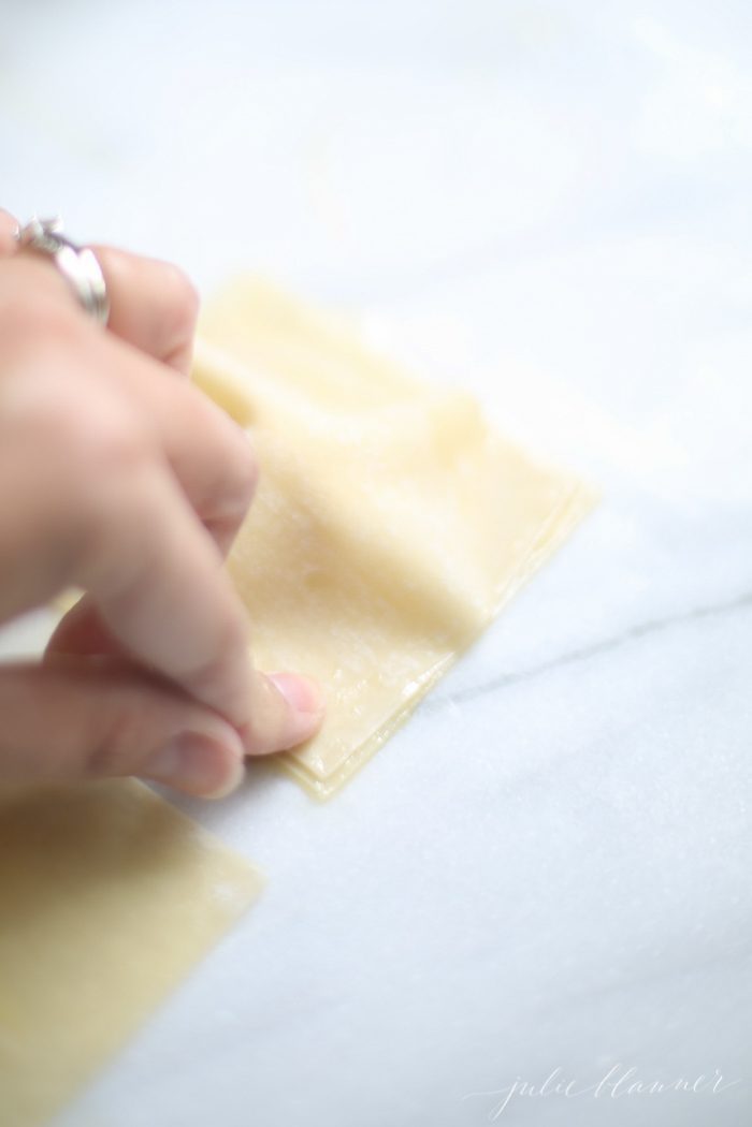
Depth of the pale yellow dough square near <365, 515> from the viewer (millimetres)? 321 millimetres
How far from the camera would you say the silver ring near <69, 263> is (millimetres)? 265 millimetres
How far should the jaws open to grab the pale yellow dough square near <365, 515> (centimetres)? 7.8 centimetres
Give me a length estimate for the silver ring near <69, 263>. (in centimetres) 1.9 centimetres
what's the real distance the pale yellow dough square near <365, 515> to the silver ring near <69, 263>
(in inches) 3.2 inches
